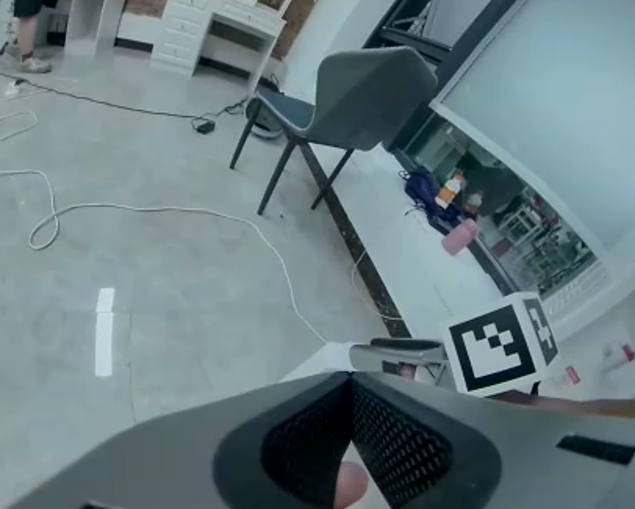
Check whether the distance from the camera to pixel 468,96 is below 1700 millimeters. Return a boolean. True
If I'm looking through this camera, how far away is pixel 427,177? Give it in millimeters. 972 millimeters
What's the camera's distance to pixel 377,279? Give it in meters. 0.996 meters
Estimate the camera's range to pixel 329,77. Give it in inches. 22.9 inches
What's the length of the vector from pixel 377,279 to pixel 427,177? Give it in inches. 20.6 inches
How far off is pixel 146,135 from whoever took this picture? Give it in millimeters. 1030 millimeters
